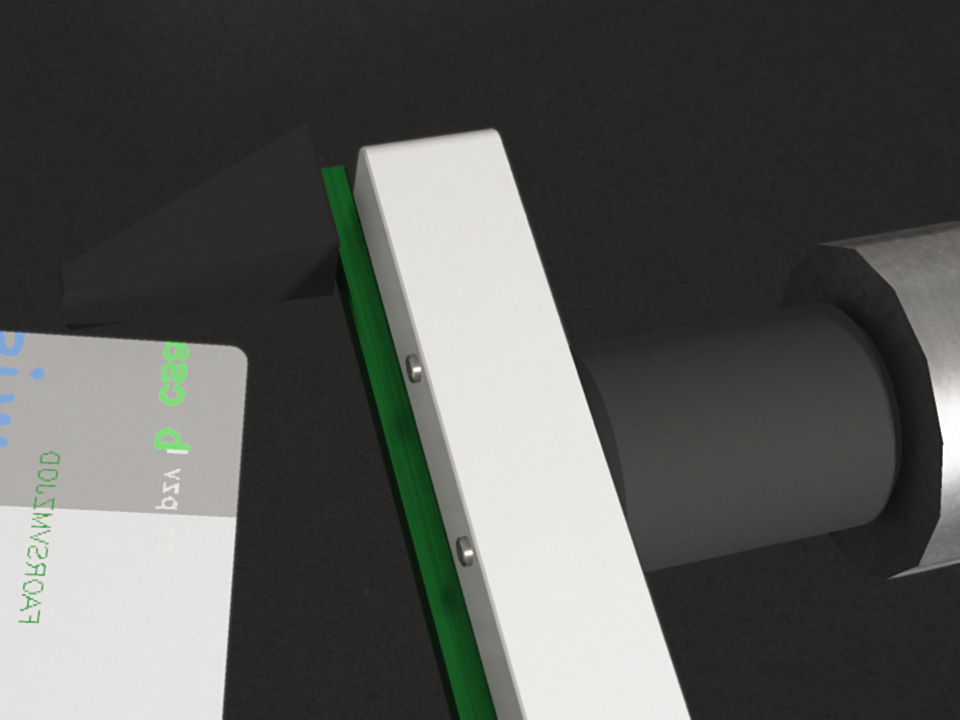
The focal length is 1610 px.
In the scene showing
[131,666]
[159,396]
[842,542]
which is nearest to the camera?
[131,666]

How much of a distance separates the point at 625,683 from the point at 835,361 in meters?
0.072

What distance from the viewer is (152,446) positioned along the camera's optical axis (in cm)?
28.0

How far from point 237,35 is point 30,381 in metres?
1.329

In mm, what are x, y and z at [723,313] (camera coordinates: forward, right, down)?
(1403, 212, -40)

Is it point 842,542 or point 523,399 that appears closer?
point 523,399

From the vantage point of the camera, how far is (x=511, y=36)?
1.560 metres

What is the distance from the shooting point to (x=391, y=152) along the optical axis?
29.0 centimetres

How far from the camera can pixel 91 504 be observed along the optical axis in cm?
27.3

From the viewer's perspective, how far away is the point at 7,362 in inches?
11.14

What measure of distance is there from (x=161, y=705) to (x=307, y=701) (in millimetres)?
998

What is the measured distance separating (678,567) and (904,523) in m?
1.007

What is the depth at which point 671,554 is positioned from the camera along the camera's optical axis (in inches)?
11.07

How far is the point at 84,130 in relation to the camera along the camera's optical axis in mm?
1506

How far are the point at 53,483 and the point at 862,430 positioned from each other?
14.0 centimetres

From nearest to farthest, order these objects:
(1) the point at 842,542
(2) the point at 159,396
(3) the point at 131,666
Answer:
1. (3) the point at 131,666
2. (2) the point at 159,396
3. (1) the point at 842,542

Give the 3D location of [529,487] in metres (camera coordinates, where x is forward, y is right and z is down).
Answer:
(0.263, 0.008, 0.021)

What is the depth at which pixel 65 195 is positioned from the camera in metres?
1.469

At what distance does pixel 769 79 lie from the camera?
1.532m

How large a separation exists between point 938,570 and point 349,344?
1.711 ft

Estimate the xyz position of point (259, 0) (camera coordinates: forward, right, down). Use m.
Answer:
(1.585, -0.217, -0.353)

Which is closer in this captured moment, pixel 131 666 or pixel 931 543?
pixel 131 666
